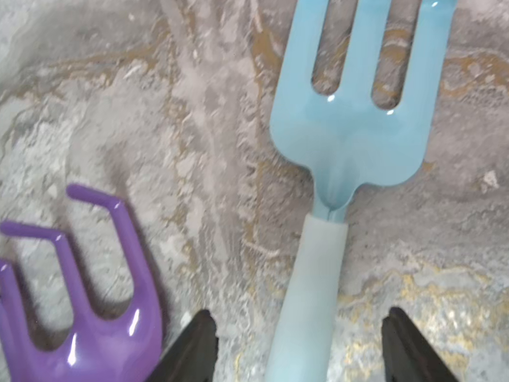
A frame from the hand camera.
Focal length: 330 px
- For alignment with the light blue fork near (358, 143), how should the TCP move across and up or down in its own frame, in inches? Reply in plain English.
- The in-plane displacement from the gripper axis to the light blue fork near (358, 143) amounts to 0.9 in right and 1.0 in up.
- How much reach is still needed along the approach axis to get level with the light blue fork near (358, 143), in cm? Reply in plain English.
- The approach-axis offset between the TCP and the light blue fork near (358, 143) is 6.2 cm.
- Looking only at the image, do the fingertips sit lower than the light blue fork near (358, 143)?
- Yes.
